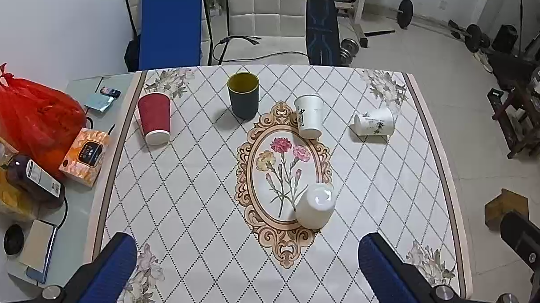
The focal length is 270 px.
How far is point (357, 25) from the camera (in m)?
2.07
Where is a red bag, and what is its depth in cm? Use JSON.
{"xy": [34, 115], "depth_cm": 53.7}
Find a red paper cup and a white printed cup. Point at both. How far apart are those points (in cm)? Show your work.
Red paper cup: pixel (155, 118), depth ≈ 62.9 cm
White printed cup: pixel (309, 116), depth ≈ 61.1 cm
Offset in the image plane ≈ 36.6 cm
Depth offset = 62.9 - 61.1 = 1.8 cm
Straight-line distance = sqrt(offset in the image plane^2 + depth offset^2) = sqrt(36.6^2 + 1.8^2) = 36.6 cm
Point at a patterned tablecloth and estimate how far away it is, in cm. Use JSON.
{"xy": [199, 208], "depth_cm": 57.0}
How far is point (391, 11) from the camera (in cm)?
220.2
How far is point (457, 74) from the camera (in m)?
1.82
